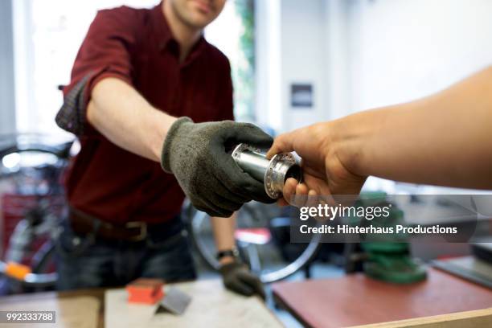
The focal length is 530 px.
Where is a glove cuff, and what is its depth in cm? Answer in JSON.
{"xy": [170, 142], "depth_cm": 80.1}
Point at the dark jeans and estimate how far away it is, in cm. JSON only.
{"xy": [122, 259], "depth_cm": 125.8}
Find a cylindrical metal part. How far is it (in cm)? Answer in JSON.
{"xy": [268, 168], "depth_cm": 75.4}
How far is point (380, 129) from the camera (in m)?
0.682
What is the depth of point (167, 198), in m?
1.270
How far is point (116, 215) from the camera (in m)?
1.234
